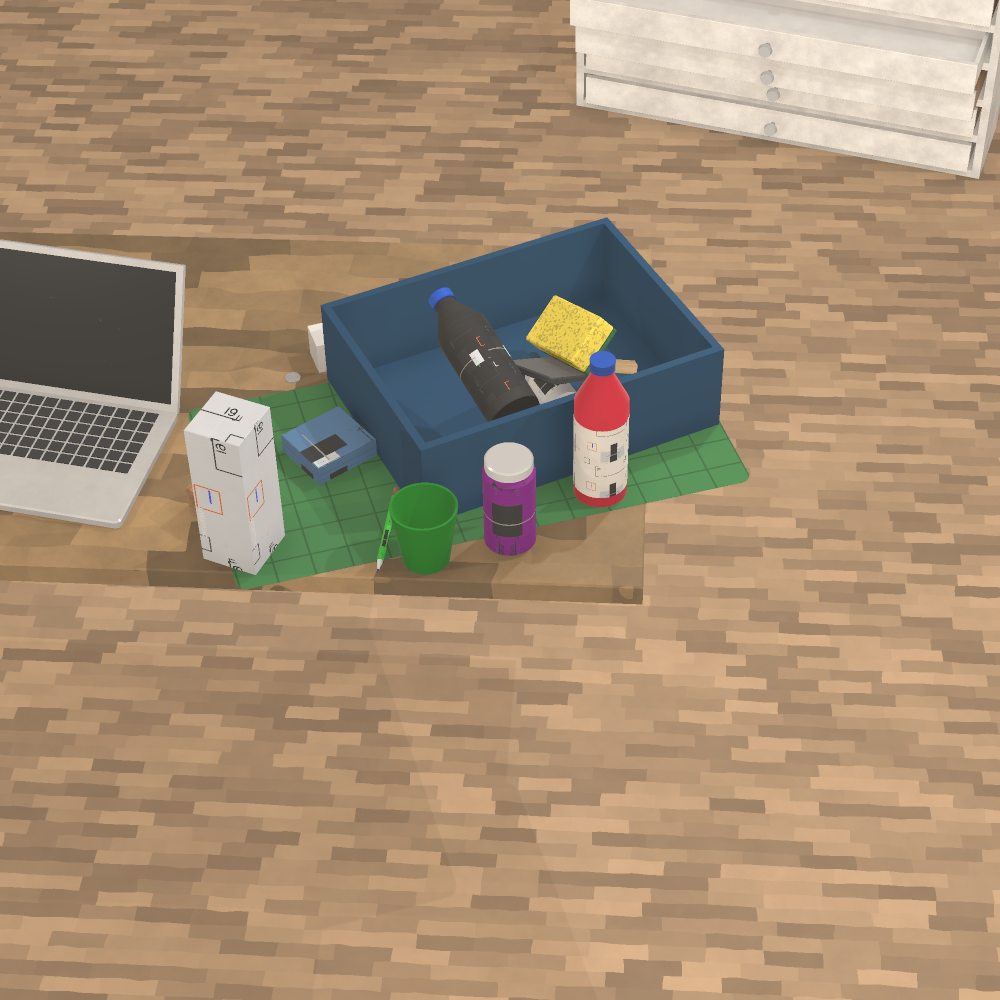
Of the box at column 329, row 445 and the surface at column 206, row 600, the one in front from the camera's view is the box at column 329, row 445.
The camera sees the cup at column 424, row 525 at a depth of 8 ft.
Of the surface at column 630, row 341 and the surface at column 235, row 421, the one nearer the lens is the surface at column 235, row 421.
